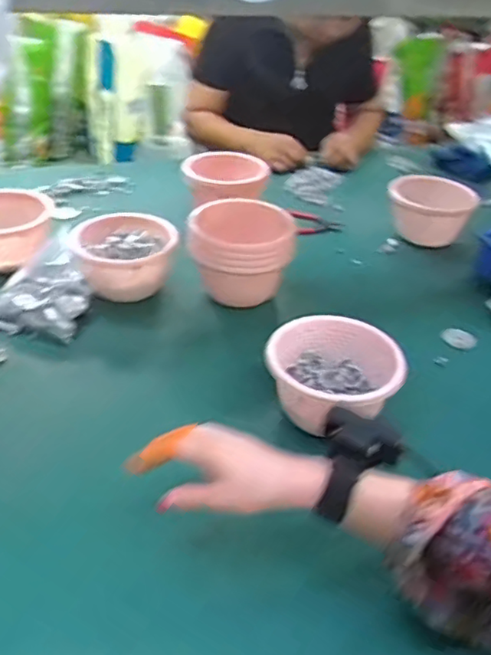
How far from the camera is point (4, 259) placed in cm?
89.8

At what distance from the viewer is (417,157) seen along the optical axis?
5.002 feet

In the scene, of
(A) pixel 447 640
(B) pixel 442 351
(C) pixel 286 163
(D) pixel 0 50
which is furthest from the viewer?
(C) pixel 286 163

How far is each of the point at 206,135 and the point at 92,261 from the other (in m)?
0.866

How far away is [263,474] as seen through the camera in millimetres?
505

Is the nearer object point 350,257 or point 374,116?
point 350,257

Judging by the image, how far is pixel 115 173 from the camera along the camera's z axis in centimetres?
128.9

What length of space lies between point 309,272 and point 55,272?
40.3 centimetres

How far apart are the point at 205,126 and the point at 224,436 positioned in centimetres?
119.7

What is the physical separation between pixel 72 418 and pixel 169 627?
0.254 metres

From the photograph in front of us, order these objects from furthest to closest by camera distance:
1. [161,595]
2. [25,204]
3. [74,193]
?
[74,193] > [25,204] > [161,595]

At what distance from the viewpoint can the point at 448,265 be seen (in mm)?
1047

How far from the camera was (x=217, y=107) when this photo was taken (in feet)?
4.910

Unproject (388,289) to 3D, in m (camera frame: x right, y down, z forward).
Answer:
(0.246, -0.066, 1.033)

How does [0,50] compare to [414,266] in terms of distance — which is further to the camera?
[414,266]

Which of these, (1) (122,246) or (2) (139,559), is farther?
(1) (122,246)

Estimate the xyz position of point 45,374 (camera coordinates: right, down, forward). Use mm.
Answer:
(-253, 59, 769)

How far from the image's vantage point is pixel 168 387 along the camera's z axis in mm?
782

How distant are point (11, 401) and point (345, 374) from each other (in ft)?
1.311

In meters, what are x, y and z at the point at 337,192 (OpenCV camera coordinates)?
(0.199, -0.292, 1.296)

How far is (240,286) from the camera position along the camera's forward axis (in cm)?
90.8

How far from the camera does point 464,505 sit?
1.512 ft

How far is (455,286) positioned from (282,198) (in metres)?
0.395
